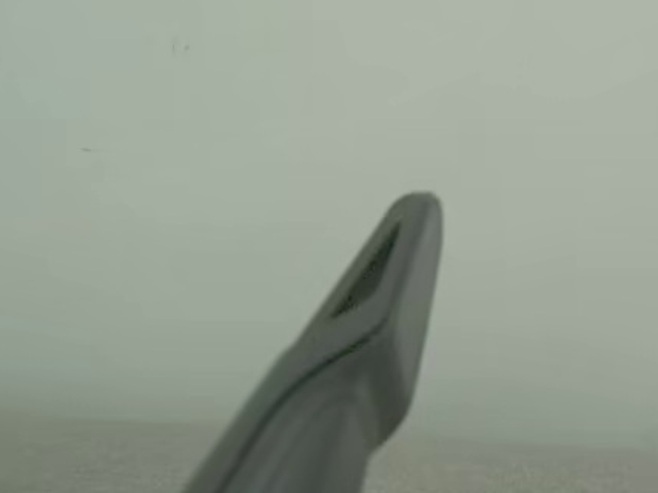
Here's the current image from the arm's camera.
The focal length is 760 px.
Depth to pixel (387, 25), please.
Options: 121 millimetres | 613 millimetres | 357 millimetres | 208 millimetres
613 millimetres
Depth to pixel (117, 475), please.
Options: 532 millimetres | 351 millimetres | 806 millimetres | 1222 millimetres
532 millimetres
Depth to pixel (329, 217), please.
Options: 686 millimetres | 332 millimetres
686 millimetres
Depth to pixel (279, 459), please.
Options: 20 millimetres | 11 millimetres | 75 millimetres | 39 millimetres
75 millimetres
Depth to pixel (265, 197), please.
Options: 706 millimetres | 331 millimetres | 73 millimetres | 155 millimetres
706 millimetres
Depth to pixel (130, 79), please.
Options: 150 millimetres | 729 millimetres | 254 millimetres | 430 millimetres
729 millimetres
